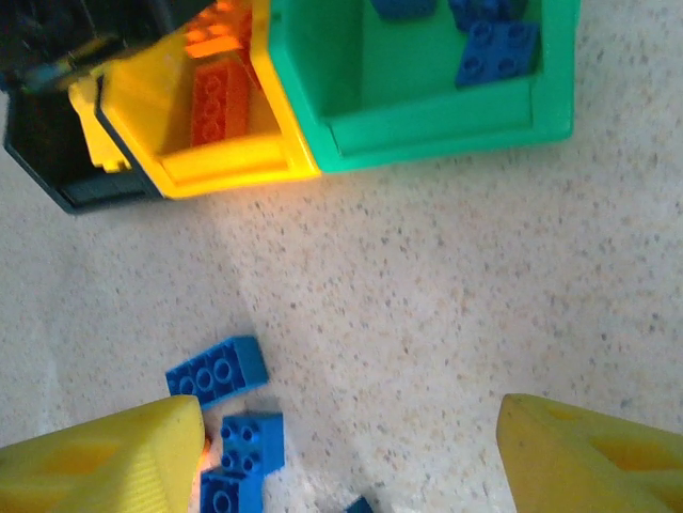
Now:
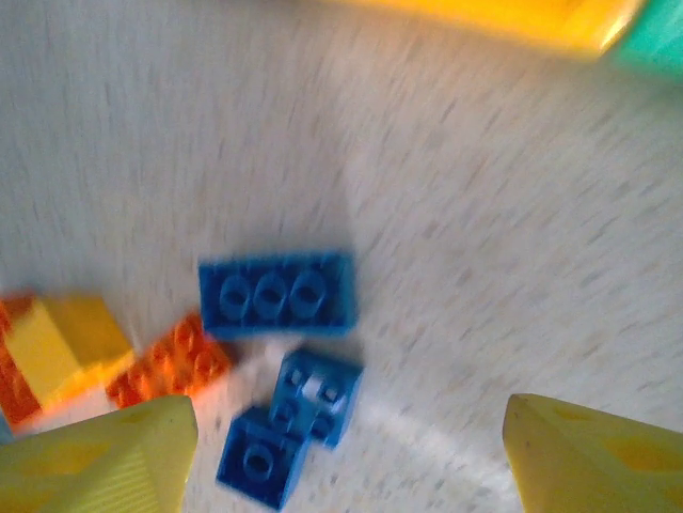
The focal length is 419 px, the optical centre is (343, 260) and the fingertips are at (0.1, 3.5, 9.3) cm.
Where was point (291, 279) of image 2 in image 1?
[213, 365]
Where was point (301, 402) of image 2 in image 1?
[238, 450]
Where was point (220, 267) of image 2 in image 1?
[177, 372]
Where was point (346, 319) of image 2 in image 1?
[245, 378]
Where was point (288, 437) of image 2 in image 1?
[233, 476]
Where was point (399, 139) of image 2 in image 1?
[262, 258]
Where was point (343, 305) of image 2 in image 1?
[241, 371]
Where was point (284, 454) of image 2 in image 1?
[235, 491]
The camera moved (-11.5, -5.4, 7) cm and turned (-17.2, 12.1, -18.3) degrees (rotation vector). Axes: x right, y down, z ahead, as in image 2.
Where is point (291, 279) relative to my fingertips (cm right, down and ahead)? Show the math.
Same point in image 1: (213, 365)
Lens distortion: small
Corrected for the turn = (213, 365) rotated by (17.2, -12.1, 18.3) degrees = (102, 178)
Disparity in x = 102 - 291 = -189 px
Pixels from centre = 102 - 343 = -241 px
Depth = (focal length * move right - pixels from centre * move ahead) / disparity = (419 * (-11.5) - (-241) * 7) / (-189) = (-4818.5 - (-1687)) / (-189) = -3131.5 / (-189) = 16.6 cm
Right of the camera = (x - centre x) * depth / focal length = (291 - 343) * 16.6 / 419 = -2.1 cm
Down from the camera = (y - centre y) * depth / focal length = (279 - 260) * 16.6 / 419 = 0.8 cm
From the fingertips = (right, down, depth) - fingertips = (-2.1, 0.8, 16.6) - (0.1, 3.5, 9.3) = (-2.2, -2.7, 7.3) cm
Between the fingers? no
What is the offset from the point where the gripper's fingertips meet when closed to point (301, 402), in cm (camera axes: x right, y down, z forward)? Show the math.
Same point in image 1: (238, 450)
Lens distortion: small
Corrected for the turn = (238, 450) rotated by (17.2, -12.1, 18.3) degrees = (113, 269)
Disparity in x = 113 - 301 = -188 px
Pixels from centre = 113 - 343 = -230 px
Depth = (focal length * move right - pixels from centre * move ahead) / disparity = (419 * (-11.5) - (-230) * 7) / (-188) = (-4818.5 - (-1610)) / (-188) = -3208.5 / (-188) = 17.1 cm
Right of the camera = (x - centre x) * depth / focal length = (301 - 343) * 17.1 / 419 = -1.7 cm
Down from the camera = (y - centre y) * depth / focal length = (402 - 260) * 17.1 / 419 = 5.8 cm
From the fingertips = (right, down, depth) - fingertips = (-1.7, 5.8, 17.1) - (0.1, 3.5, 9.3) = (-1.8, 2.3, 7.8) cm
Between the fingers? no
